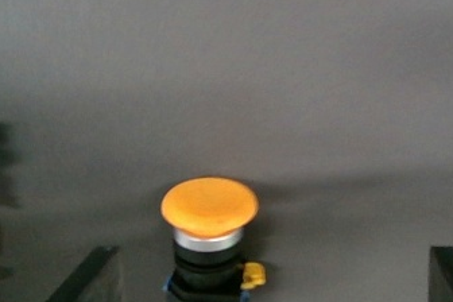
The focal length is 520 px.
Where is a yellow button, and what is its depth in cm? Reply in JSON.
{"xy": [210, 206], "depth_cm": 22.0}
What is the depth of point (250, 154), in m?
0.236
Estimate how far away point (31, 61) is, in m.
0.226
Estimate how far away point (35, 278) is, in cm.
25.0
